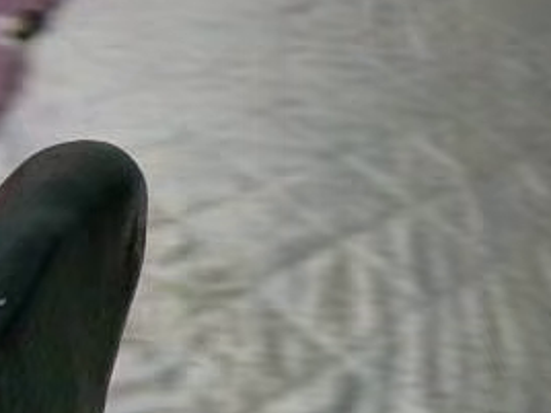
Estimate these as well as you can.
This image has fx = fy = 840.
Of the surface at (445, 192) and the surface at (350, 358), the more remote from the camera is the surface at (445, 192).
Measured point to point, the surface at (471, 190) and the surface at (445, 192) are 2.9 centimeters apart.
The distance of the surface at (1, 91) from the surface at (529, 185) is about 49.6 centimeters.
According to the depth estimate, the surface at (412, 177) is 77.2 centimeters from the camera.
